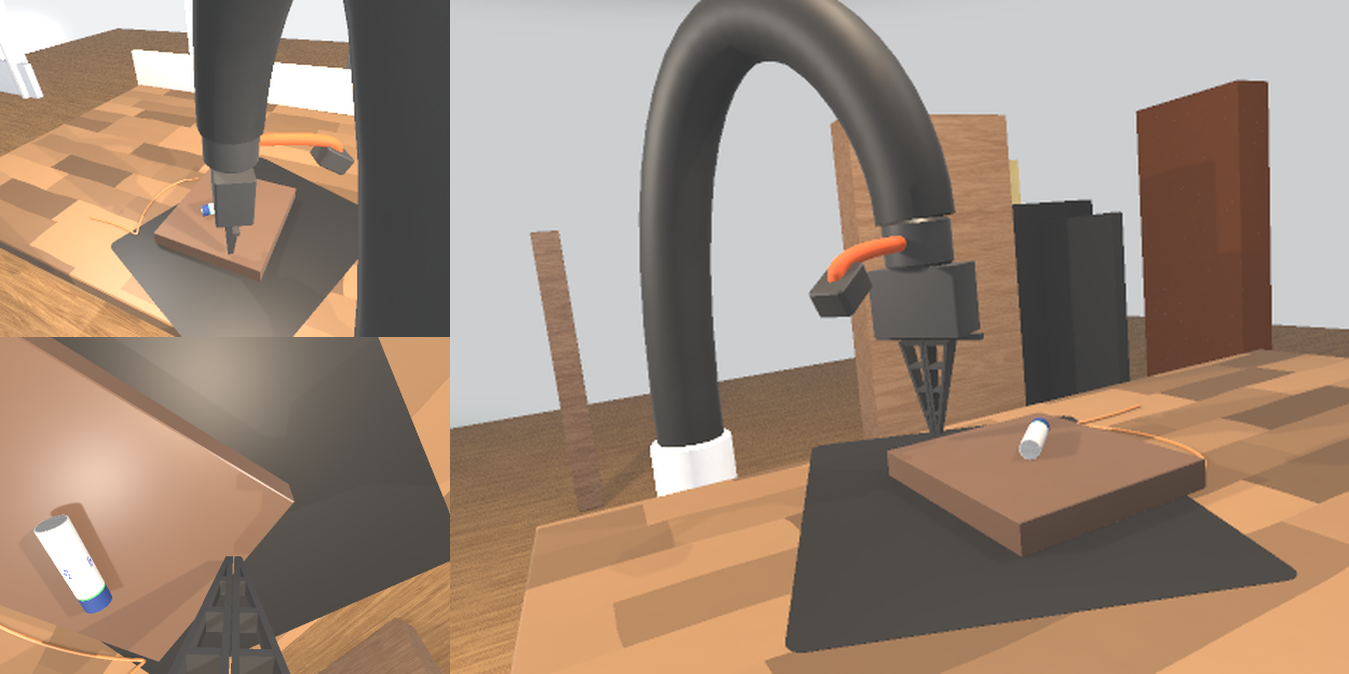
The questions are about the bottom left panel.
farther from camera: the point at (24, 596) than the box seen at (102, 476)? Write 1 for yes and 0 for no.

1

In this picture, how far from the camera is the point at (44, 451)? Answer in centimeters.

15.9

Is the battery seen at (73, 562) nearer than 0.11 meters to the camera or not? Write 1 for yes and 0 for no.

0

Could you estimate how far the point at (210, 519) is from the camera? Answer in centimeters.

17.5

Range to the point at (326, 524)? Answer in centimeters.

20.3

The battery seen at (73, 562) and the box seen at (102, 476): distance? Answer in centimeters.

5.4

